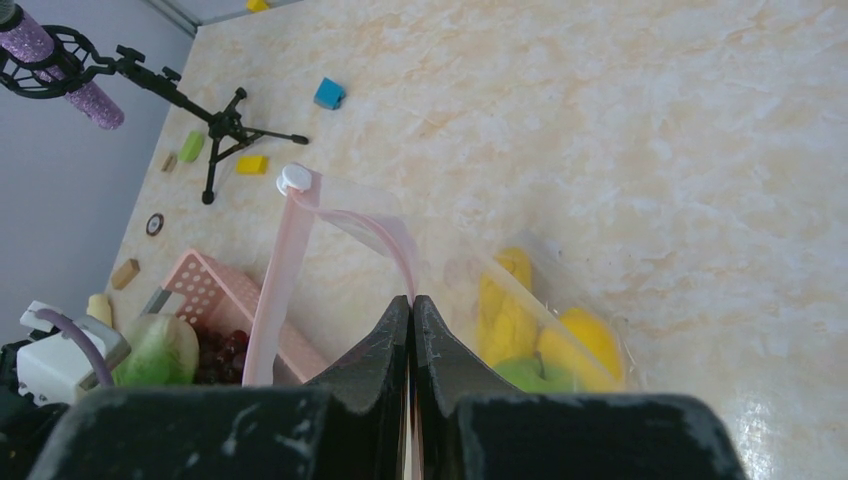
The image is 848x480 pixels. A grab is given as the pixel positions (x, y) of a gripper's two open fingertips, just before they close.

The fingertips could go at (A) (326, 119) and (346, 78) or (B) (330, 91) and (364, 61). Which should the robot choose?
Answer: A

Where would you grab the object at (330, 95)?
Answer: [[317, 113], [345, 81]]

